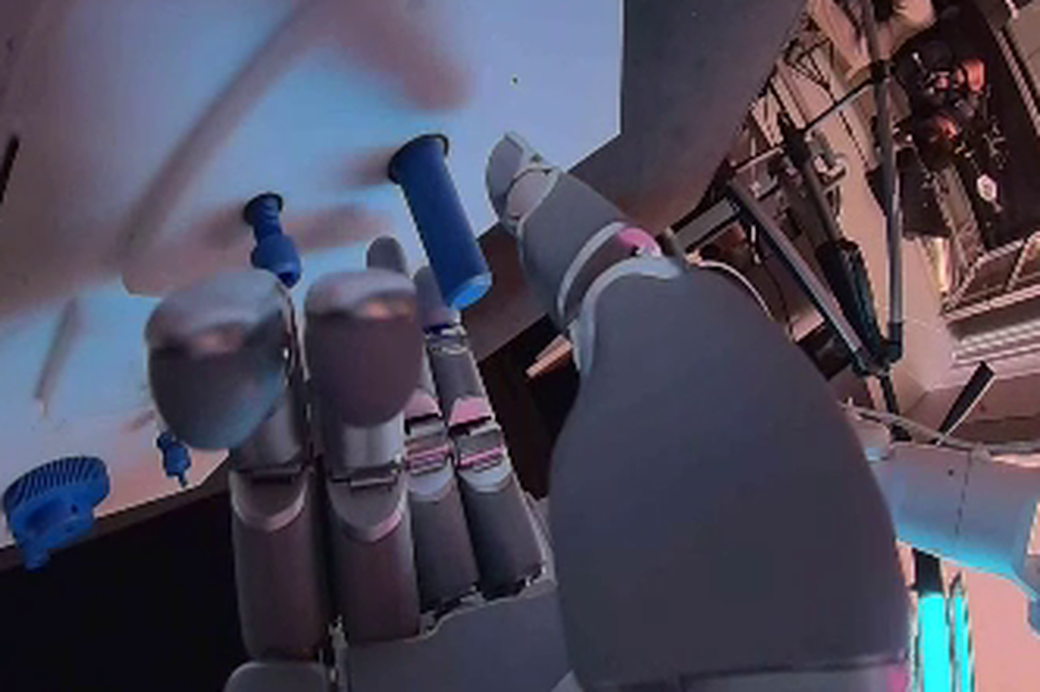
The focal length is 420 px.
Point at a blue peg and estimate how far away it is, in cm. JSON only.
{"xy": [443, 217], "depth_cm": 12.0}
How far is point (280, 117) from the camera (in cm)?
8.2
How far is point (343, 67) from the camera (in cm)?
8.3
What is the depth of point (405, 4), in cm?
8.1
